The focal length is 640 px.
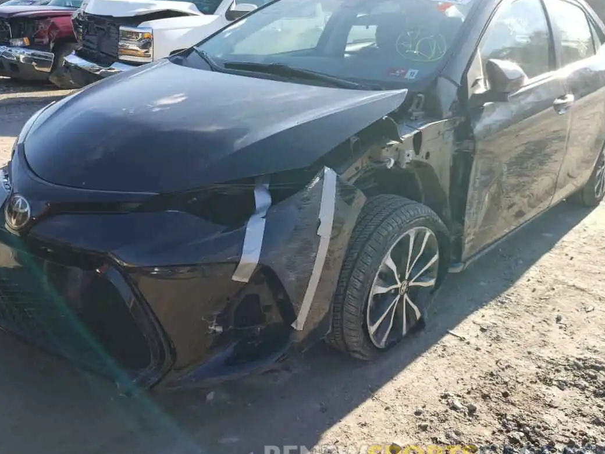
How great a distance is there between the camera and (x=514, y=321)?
355cm

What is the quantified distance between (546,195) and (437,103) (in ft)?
4.83

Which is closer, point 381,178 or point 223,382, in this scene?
point 223,382

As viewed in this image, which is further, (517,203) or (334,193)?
(517,203)

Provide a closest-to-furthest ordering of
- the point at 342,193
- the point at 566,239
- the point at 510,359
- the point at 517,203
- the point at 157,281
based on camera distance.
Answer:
the point at 157,281, the point at 342,193, the point at 510,359, the point at 517,203, the point at 566,239

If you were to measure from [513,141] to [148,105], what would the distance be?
196cm

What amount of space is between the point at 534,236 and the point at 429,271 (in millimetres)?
1801

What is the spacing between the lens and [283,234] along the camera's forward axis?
7.78 ft

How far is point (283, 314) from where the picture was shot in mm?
2478

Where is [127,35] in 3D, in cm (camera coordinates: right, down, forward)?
(-215, -235, 776)

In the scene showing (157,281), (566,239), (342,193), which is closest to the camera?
(157,281)

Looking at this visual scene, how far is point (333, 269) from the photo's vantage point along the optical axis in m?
2.61

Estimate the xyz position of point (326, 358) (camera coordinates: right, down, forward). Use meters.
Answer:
(0.11, 0.63, 3.10)

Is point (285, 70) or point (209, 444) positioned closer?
point (209, 444)

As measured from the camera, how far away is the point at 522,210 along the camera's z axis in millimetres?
3915

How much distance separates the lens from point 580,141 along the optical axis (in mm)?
4435

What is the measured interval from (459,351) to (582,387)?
0.56 meters

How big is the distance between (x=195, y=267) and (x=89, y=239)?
1.26 feet

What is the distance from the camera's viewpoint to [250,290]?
235 centimetres

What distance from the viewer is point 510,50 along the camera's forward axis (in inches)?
144

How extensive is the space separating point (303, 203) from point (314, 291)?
36cm

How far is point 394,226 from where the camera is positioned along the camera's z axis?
2.87m

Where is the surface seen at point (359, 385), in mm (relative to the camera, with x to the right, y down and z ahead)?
(256, 709, 2926)
